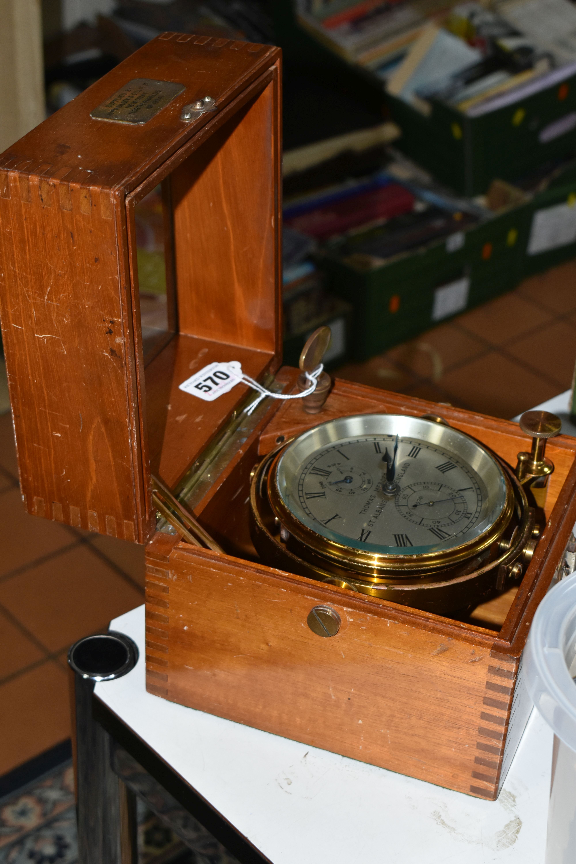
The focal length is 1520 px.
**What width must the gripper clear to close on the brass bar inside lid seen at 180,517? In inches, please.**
0.4 in.

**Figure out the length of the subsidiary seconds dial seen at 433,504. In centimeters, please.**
4.1 cm.

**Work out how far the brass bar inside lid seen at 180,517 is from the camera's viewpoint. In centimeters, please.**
71.5 cm.

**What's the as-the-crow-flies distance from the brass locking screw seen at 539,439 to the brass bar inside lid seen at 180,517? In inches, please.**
7.2 in.

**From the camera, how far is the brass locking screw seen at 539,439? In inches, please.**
29.6 in.

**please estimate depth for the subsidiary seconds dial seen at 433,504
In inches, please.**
29.0 in.

